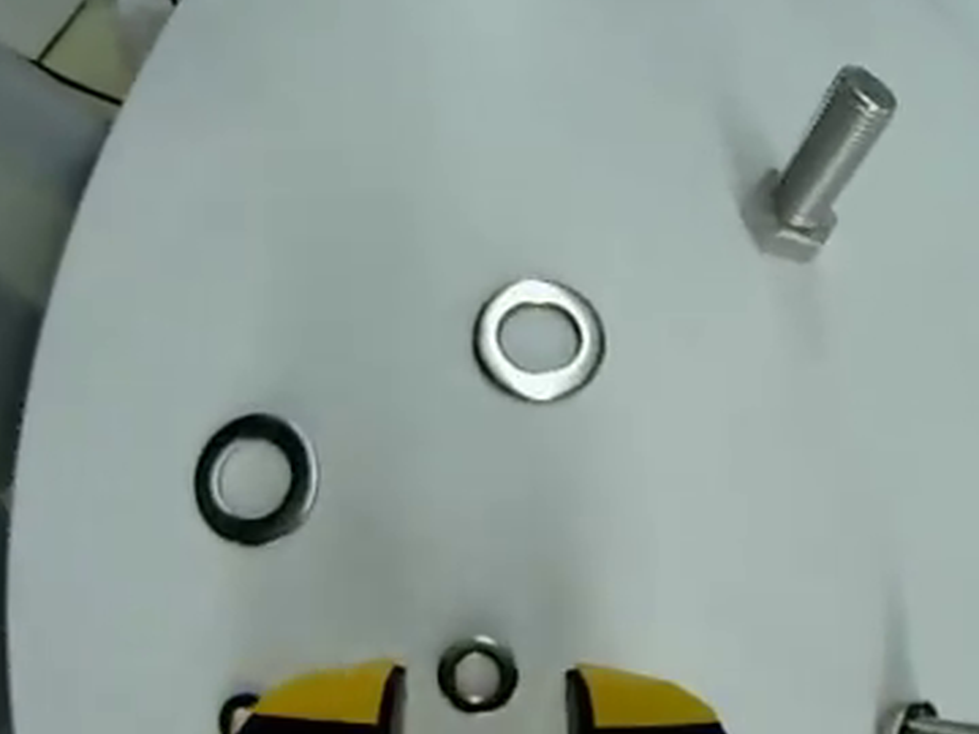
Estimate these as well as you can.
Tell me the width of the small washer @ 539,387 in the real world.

Around 3.4 cm

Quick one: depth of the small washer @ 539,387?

Around 14.8 cm

